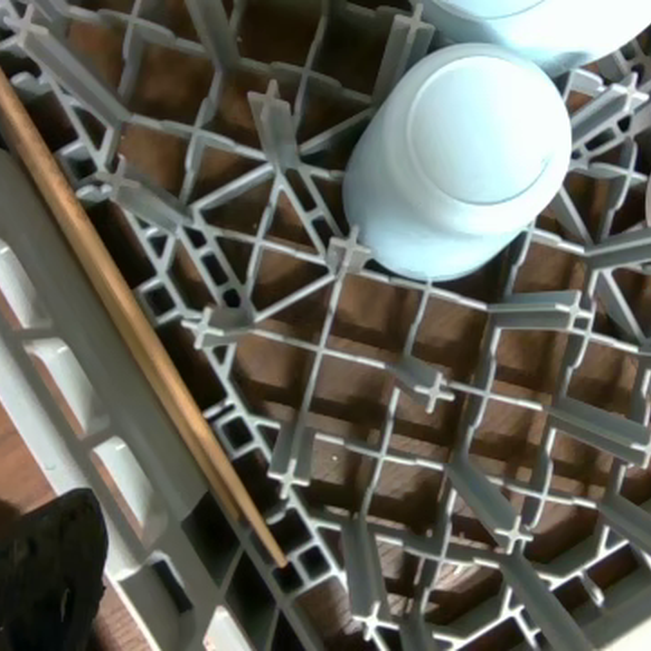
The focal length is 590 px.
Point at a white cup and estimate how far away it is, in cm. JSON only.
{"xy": [460, 160], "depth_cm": 17.0}
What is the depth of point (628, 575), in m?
0.294
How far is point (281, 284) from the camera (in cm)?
26.9
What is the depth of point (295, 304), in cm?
27.0
